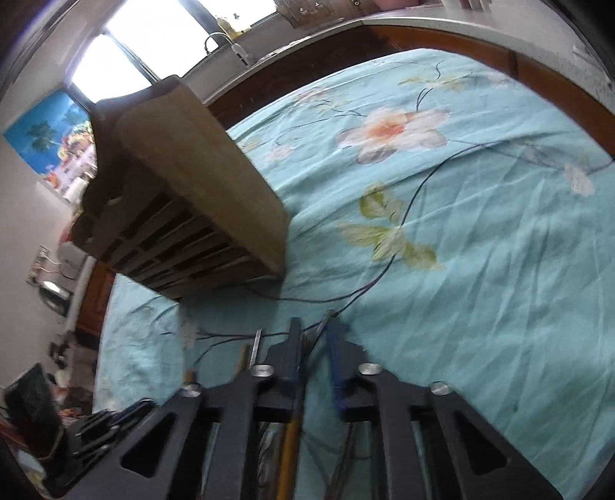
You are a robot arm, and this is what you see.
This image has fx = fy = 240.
<question>The spot at pixel (348, 374) and the spot at pixel (407, 191): which of them is farther from the lens? Answer in a sentence.</question>
<answer>Between the spot at pixel (348, 374) and the spot at pixel (407, 191), the one lying at greater depth is the spot at pixel (407, 191).</answer>
<question>Range to the spot at pixel (303, 423)? Answer in a sentence.</question>
<answer>In this image, the depth of the spot at pixel (303, 423) is roughly 9.8 cm.</answer>
<question>What's the camera's distance to the spot at pixel (111, 301)? Answer in a sentence.</question>
<answer>The picture puts the spot at pixel (111, 301) at a depth of 33.2 cm.</answer>
<question>For the log: distance between the spot at pixel (348, 374) and the spot at pixel (451, 327)? Answer in a sentence.</question>
<answer>The Euclidean distance from the spot at pixel (348, 374) to the spot at pixel (451, 327) measures 5.0 cm.</answer>
<question>What distance is the spot at pixel (238, 244) from the camera at? Answer in a sentence.</question>
<answer>Relative to the camera, the spot at pixel (238, 244) sits at a depth of 12.0 cm.</answer>
<question>From the camera, how far is the spot at pixel (451, 327)? Answer in a sentence.</question>
<answer>Along the camera's viewing axis, the spot at pixel (451, 327) is 8.8 cm out.</answer>
<question>The spot at pixel (303, 423) and the spot at pixel (407, 191): distance? Answer in a sentence.</question>
<answer>The Euclidean distance from the spot at pixel (303, 423) to the spot at pixel (407, 191) measures 14.2 cm.</answer>
